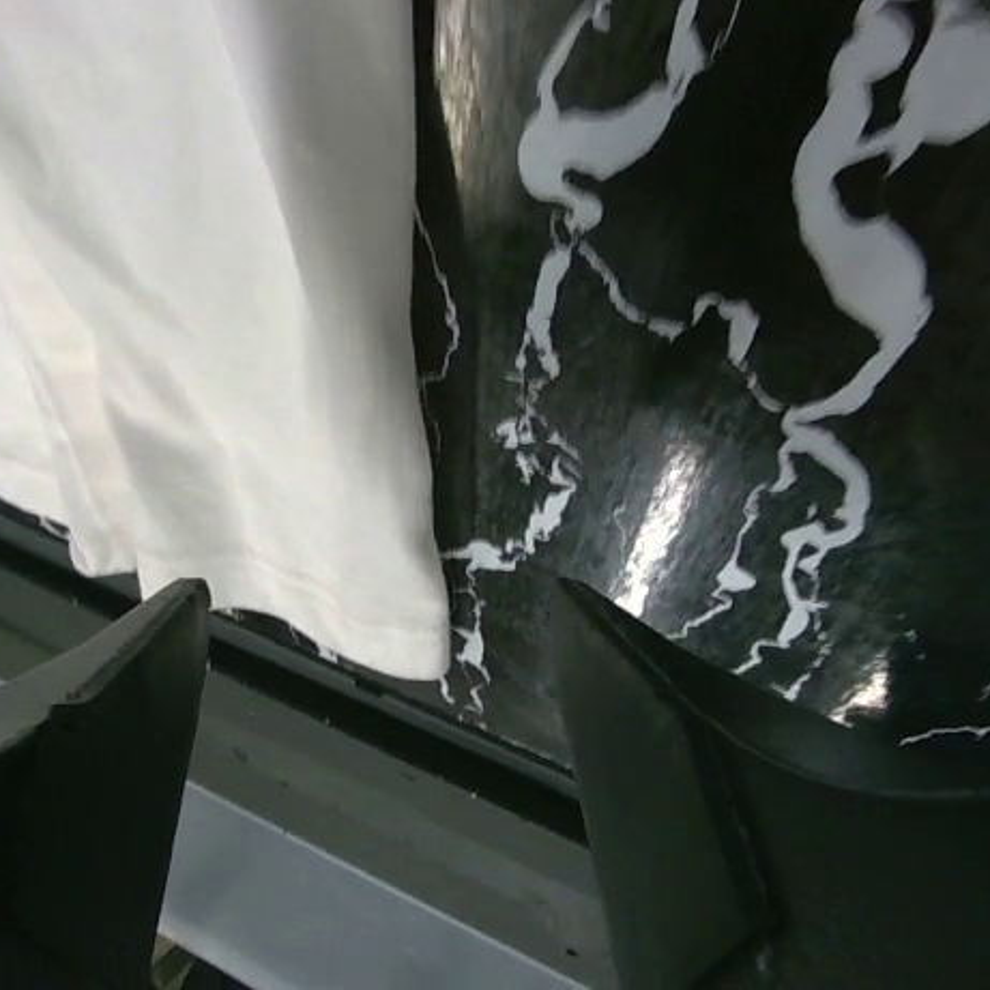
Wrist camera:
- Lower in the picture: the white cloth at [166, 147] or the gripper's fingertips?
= the gripper's fingertips
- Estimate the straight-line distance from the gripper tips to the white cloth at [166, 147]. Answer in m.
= 0.090
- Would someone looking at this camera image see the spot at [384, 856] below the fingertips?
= yes
